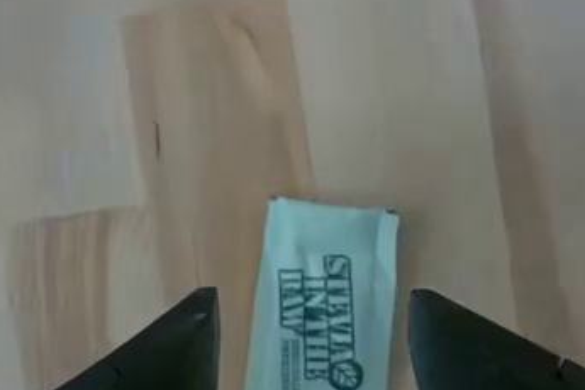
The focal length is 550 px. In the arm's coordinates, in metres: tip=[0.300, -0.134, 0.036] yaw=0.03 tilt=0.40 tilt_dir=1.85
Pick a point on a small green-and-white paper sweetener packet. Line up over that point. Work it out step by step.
Small green-and-white paper sweetener packet: at (326, 278)
Spot straight below the gripper: (318, 298)
Error right in the picture ≈ 0.002 m
Error up in the picture ≈ 0.005 m
Picture right, in the arm's axes = (cos(yaw), sin(yaw)) = (cos(0.03), sin(0.03)) = (1.000, 0.030)
Picture up, in the arm's axes = (-sin(yaw), cos(yaw)) = (-0.030, 1.000)
Move = error right * picture right + error up * picture up = 0.002 * (1.000, 0.030) + 0.005 * (-0.030, 1.000) = (0.002, 0.005) m
New position = tip + move = (0.300, -0.134) + (0.002, 0.005) = (0.302, -0.129) m
Distance to move = sqrt(0.002^2 + 0.005^2) = 0.005 m
Lined up before moving (within 0.02 m)? 0.005 < 0.02, so yes
